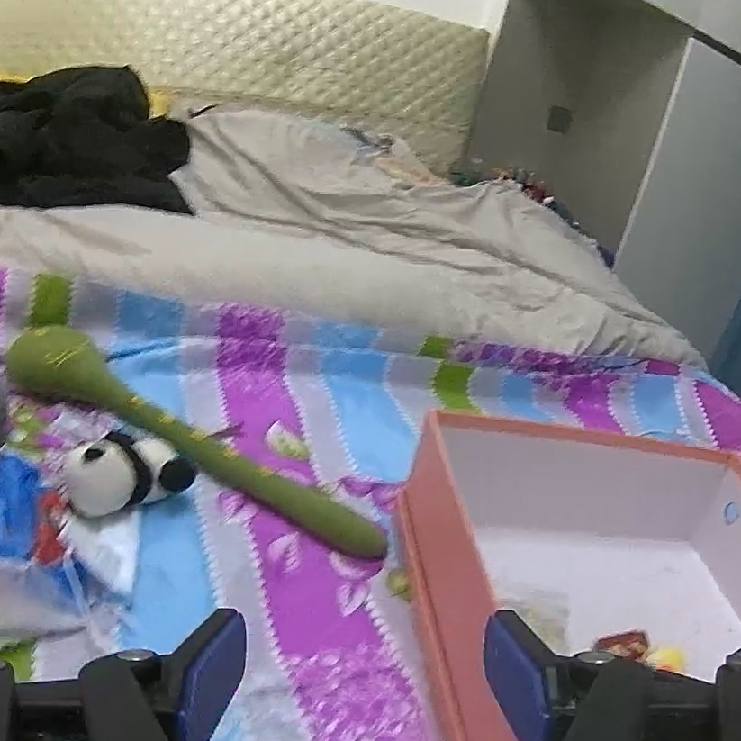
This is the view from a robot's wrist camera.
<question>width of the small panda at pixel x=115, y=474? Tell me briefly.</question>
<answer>I'd say 62 millimetres.</answer>
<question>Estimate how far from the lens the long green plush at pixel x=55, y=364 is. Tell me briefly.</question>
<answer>Maybe 617 millimetres.</answer>
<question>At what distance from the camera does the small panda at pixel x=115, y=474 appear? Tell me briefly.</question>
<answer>Roughly 503 millimetres from the viewpoint.</answer>
